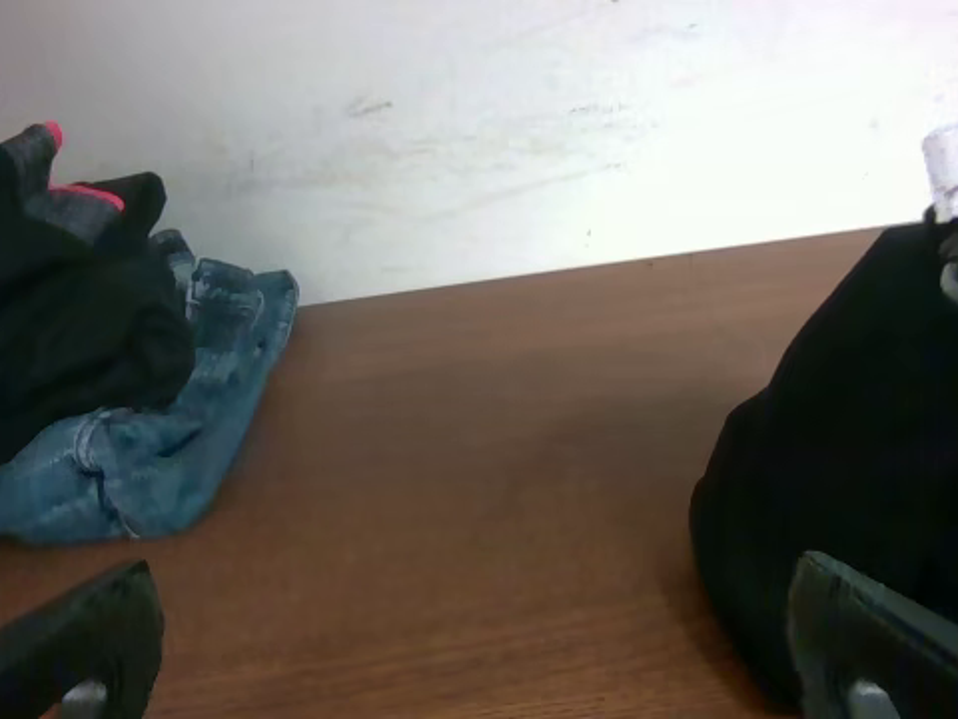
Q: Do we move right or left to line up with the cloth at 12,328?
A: left
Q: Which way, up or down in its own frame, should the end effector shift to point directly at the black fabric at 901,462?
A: down
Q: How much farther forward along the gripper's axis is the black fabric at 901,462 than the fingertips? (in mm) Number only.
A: 141
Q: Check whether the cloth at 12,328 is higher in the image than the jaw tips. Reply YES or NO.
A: YES
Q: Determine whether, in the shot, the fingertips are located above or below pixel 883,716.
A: above
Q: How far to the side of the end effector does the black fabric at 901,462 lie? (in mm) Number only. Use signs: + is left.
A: -168
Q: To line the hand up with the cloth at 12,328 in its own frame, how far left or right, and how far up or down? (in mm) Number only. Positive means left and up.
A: (257, -68)
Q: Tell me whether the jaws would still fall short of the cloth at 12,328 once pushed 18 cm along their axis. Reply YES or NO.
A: YES
